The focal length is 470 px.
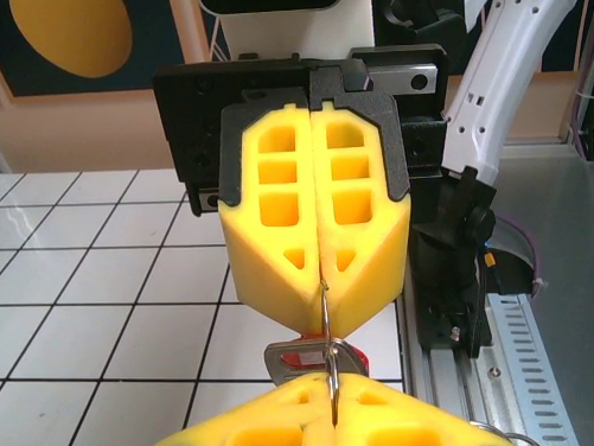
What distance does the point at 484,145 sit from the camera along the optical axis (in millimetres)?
411

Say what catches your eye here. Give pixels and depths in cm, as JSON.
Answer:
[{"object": "red-headed key", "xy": [317, 358], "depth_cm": 11.2}]

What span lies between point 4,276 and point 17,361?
0.15 meters

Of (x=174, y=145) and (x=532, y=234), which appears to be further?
(x=532, y=234)

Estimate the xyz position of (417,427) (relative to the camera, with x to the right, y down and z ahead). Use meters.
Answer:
(0.018, 0.031, 0.070)

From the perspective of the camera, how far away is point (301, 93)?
14.9 centimetres

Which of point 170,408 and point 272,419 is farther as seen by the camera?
point 170,408

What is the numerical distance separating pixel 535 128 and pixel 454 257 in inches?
15.74

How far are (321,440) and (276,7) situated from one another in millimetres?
128

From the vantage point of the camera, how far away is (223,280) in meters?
0.57

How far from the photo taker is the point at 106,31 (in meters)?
0.72

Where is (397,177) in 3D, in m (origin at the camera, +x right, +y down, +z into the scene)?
(0.027, -0.012, 0.124)

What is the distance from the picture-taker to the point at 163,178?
76.5 centimetres

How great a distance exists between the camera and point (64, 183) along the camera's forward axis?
0.78 meters

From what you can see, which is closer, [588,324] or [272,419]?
[272,419]

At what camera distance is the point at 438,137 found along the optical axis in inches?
6.73

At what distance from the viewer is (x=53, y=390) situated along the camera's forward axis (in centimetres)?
47.1

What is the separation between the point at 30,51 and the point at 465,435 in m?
0.87
